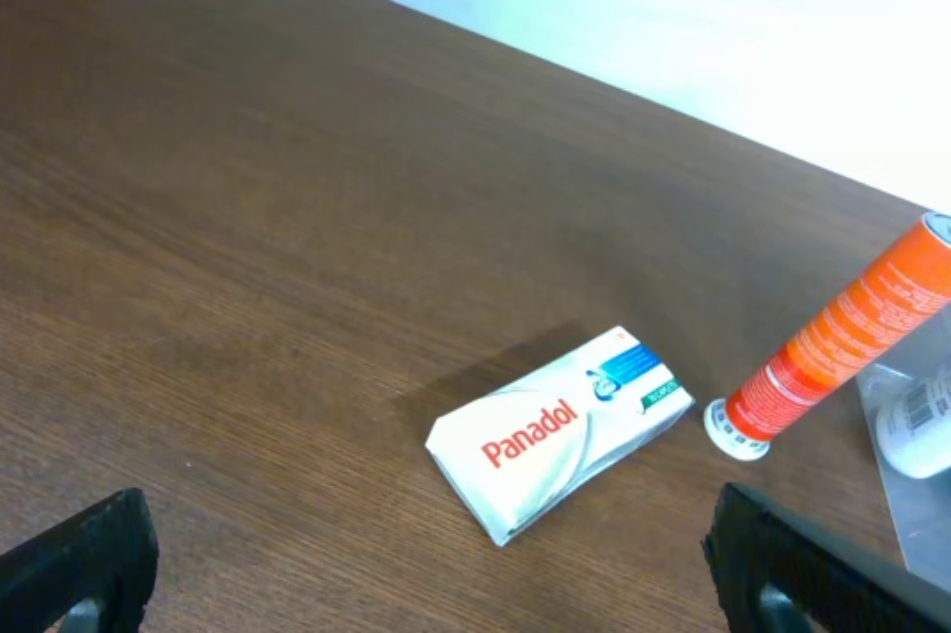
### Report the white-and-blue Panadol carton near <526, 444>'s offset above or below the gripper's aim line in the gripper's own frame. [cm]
It's 7.6 centimetres down in the gripper's frame.

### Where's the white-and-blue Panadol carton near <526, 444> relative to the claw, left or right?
For the white-and-blue Panadol carton near <526, 444>, it's right.

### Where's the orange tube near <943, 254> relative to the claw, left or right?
For the orange tube near <943, 254>, it's right.

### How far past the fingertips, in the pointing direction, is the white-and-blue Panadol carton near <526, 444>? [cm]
Looks like 11.4 centimetres.

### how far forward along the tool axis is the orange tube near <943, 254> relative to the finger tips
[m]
0.116 metres ahead.

